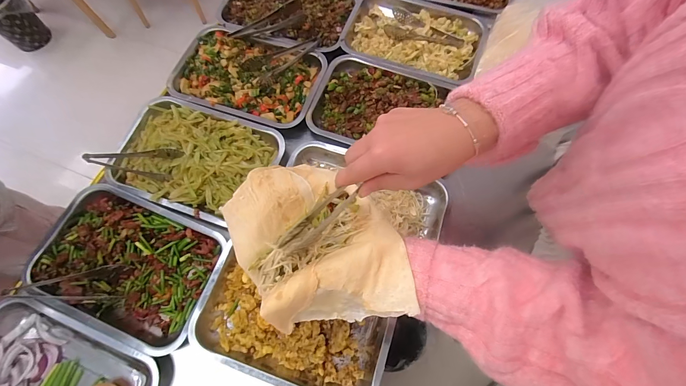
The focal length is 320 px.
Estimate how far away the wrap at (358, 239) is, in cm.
38.4
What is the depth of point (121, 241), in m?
0.520
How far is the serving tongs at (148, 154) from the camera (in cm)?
58.3
